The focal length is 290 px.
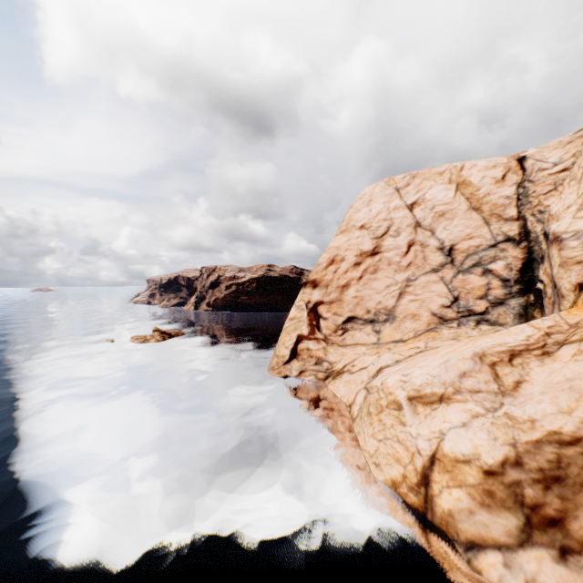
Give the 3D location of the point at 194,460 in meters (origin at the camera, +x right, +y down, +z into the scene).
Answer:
(-6.02, 10.49, 18.09)

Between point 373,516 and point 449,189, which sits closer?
point 373,516

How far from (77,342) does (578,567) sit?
207ft

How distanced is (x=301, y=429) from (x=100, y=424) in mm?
15641

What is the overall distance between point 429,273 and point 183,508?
3434cm

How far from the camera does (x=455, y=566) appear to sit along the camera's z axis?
11445mm

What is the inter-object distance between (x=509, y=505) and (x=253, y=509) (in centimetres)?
1113

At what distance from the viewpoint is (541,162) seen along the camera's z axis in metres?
31.4

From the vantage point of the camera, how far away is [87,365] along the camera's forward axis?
37625mm

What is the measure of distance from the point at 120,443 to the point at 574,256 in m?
34.3

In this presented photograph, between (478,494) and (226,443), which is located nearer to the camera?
(478,494)

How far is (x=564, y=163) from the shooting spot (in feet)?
96.0

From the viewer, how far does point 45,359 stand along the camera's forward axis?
133ft

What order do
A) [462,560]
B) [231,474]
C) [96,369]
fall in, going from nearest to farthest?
[462,560], [231,474], [96,369]

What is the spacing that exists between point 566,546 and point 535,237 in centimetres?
2832

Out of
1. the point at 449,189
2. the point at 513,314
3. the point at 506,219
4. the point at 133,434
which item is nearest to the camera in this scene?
the point at 133,434

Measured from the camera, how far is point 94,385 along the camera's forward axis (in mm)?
30625

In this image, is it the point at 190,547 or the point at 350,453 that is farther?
the point at 350,453

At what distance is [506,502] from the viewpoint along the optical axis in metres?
11.8

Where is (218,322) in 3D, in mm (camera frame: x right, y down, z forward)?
(-18663, 7767, 74188)

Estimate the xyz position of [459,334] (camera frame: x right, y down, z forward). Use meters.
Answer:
(17.83, 4.59, 30.92)

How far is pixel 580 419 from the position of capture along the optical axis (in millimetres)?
11914

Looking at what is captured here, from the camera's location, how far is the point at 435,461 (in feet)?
46.6
